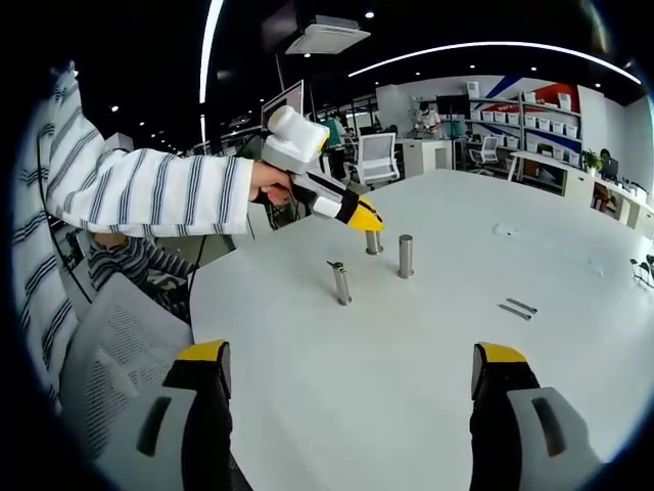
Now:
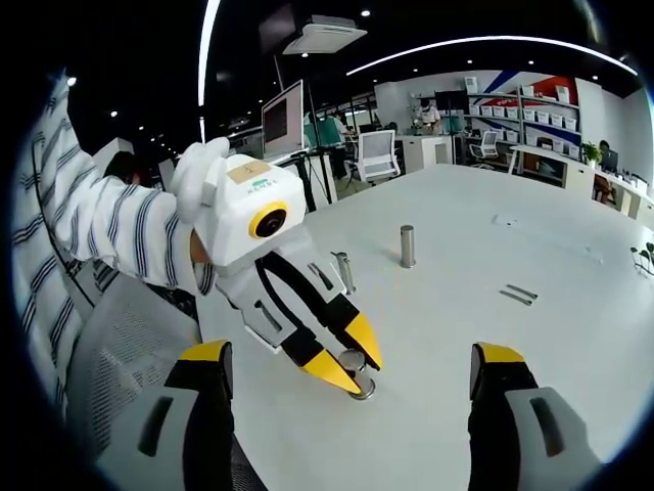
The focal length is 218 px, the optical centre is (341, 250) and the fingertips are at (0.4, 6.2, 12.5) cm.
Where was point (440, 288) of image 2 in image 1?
[438, 301]
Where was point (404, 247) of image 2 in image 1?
[402, 256]
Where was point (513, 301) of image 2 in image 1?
[512, 315]
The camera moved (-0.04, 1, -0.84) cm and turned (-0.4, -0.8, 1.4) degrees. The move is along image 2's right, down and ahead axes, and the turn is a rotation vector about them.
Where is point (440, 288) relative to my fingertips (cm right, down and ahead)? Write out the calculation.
Same point in image 1: (438, 301)
Lens distortion: small
Corrected for the turn = (438, 301) rotated by (0.4, 0.8, -1.4) degrees = (443, 297)
Parallax in y = 297 - 288 = 9 px, too small to triangulate
Depth: about 27.2 cm
Right of the camera: about 13.6 cm
Down from the camera: about 5.3 cm
Offset = (right, down, depth) - fingertips = (13.6, 5.3, 27.2) - (0.4, 6.2, 12.5) = (13.2, -0.9, 14.7) cm
Between the fingers? no
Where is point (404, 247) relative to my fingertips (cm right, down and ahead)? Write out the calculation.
Same point in image 1: (402, 256)
Lens distortion: small
Corrected for the turn = (402, 256) rotated by (0.4, 0.8, -1.4) degrees = (405, 253)
Parallax in y = 253 - 247 = 6 px, too small to triangulate
Depth: about 31.3 cm
Right of the camera: about 9.3 cm
Down from the camera: about -0.5 cm
Offset = (right, down, depth) - fingertips = (9.3, -0.5, 31.3) - (0.4, 6.2, 12.5) = (8.9, -6.7, 18.8) cm
Between the fingers? no
